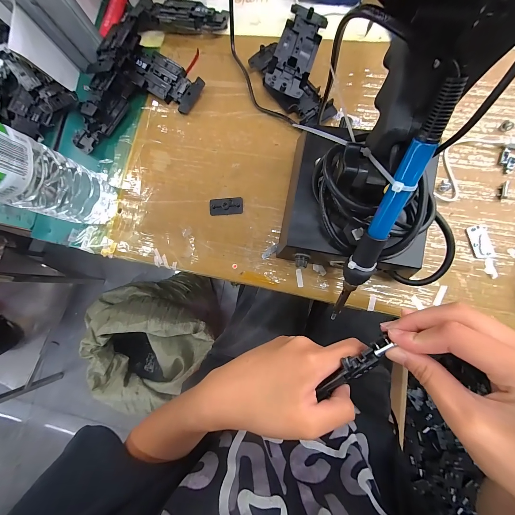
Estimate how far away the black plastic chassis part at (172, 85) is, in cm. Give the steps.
Opposite edges: (133, 58), (198, 99)
True size ≈ 10.1 cm
Size in pixels = √((198 − 133)² + (99 − 58)²) = 77 px
Focal length ≈ 240 px
Distance = focal length × true size / size in pixels = 240 × 10.1 / 77 = 31.5 cm
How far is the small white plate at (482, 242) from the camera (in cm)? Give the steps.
Opposite edges: (474, 225), (486, 259)
True size ≈ 3.6 cm
Size in pixels = √((486 − 474)² + (259 − 225)²) = 36 px
Distance = focal length × true size / size in pixels = 240 × 3.6 / 36 = 24.0 cm
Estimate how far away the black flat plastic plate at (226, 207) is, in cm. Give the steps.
Opposite edges: (209, 208), (243, 205)
True size ≈ 4.1 cm
Size in pixels = √((243 − 209)² + (208 − 205)²) = 34 px
Distance = focal length × true size / size in pixels = 240 × 4.1 / 34 = 28.9 cm
